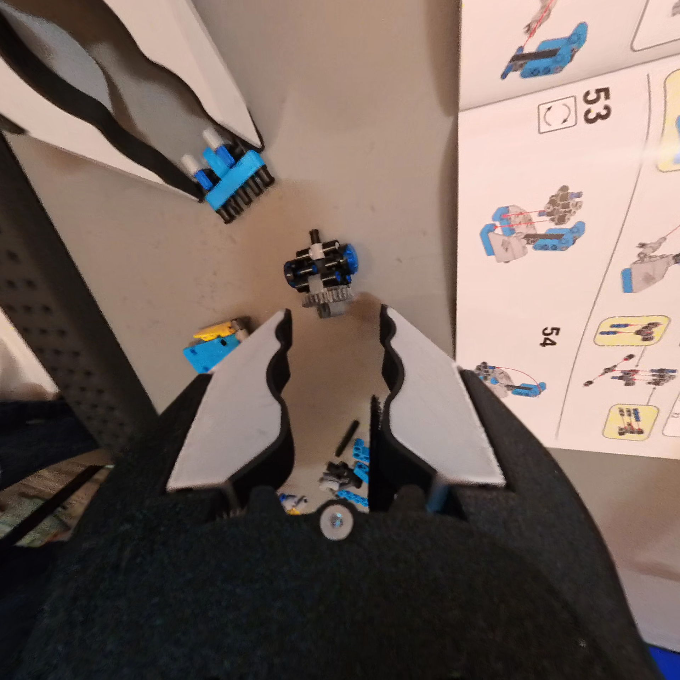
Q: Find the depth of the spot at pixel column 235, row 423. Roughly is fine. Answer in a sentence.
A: It's about 8 centimetres away.
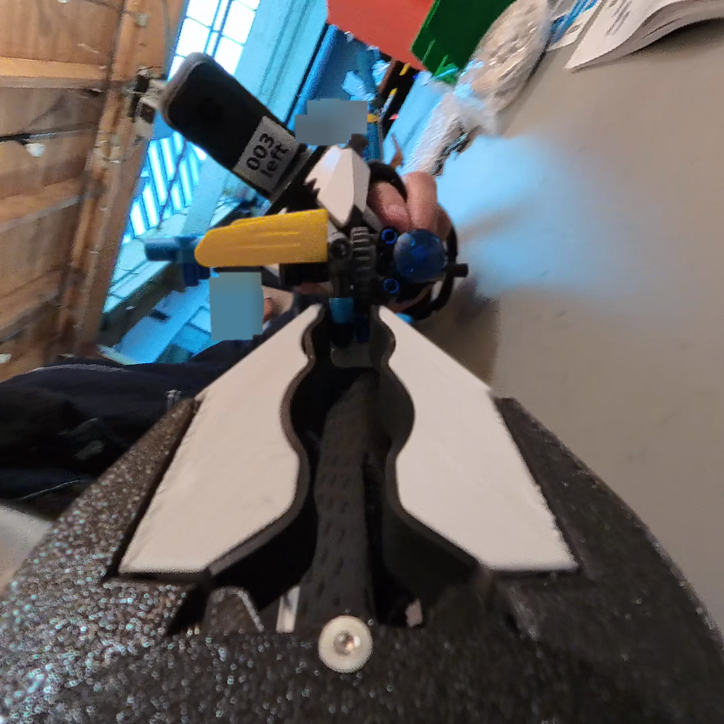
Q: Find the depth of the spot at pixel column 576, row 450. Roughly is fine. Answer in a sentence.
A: It's about 17 centimetres away.
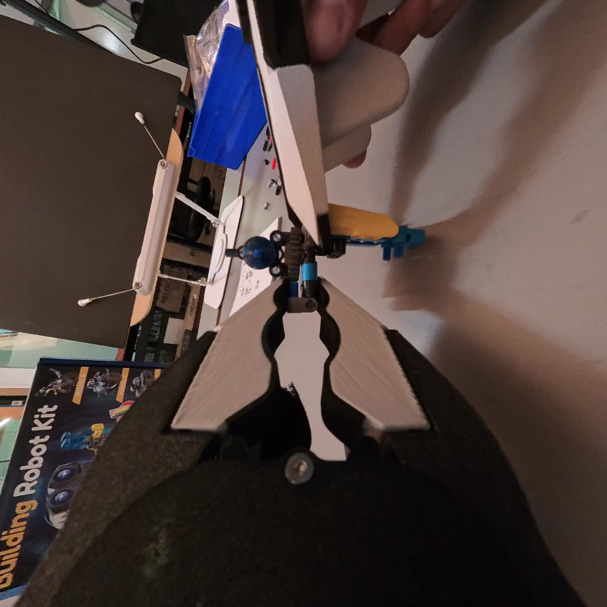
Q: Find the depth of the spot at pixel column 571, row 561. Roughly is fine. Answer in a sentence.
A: It's about 8 centimetres away.
